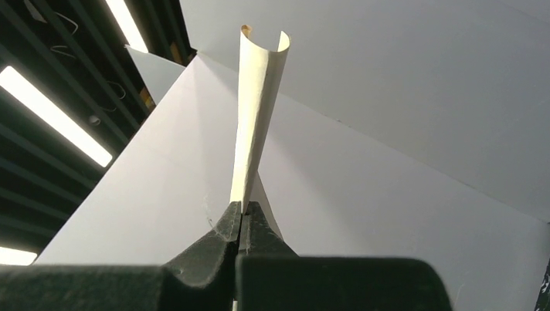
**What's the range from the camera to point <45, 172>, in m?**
approximately 1.822 meters

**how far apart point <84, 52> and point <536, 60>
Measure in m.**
approximately 1.960 meters

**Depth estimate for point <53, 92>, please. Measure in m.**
approximately 1.702 meters

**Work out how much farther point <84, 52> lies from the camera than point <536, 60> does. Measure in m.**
approximately 1.307 meters

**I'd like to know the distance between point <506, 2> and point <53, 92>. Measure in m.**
approximately 1.926 meters

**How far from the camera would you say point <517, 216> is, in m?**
approximately 0.768 meters

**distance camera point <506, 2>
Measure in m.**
approximately 0.440 meters

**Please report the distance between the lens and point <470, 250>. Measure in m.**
approximately 0.736 meters

